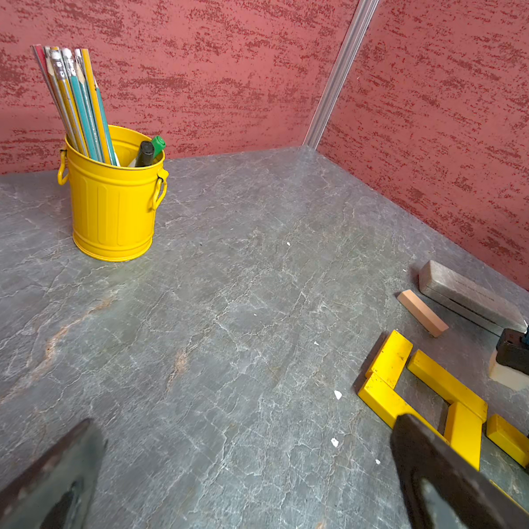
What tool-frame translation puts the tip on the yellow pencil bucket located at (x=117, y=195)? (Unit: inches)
Left by 5.3 inches, up by 0.3 inches, forward by 9.3 inches
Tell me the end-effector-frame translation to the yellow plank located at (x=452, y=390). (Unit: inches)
Right by 9.7 inches, down by 8.1 inches, forward by 7.6 inches
